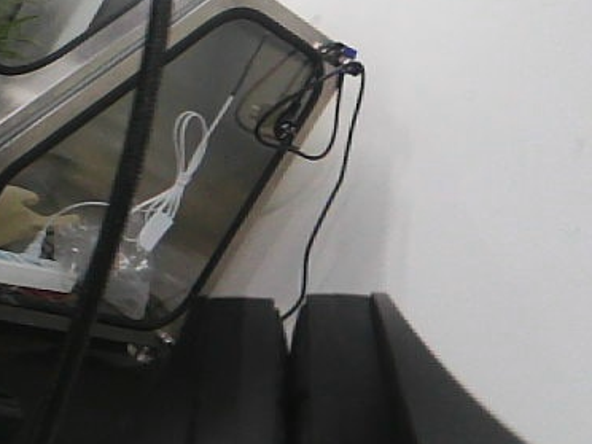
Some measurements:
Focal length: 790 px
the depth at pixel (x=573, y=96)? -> 1.003 m
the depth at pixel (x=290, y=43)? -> 1.028 m
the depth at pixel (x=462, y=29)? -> 1.130 m
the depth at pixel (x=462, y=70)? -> 1.110 m
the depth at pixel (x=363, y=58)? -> 1.224 m
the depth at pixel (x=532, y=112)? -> 1.031 m
